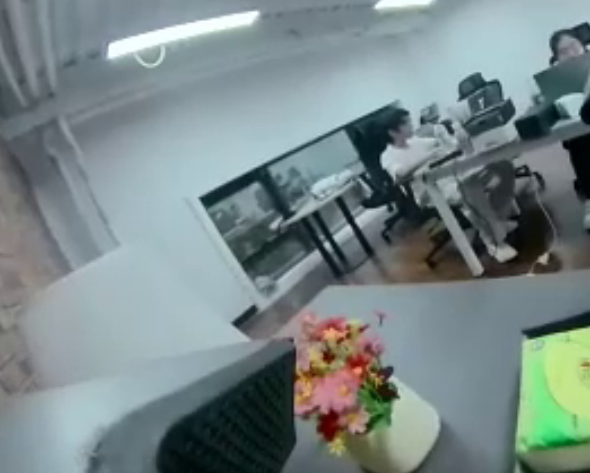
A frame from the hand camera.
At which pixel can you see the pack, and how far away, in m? (579,399), 0.21 metres
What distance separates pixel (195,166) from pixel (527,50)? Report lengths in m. roughly 3.88 metres
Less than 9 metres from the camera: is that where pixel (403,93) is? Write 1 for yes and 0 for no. 1
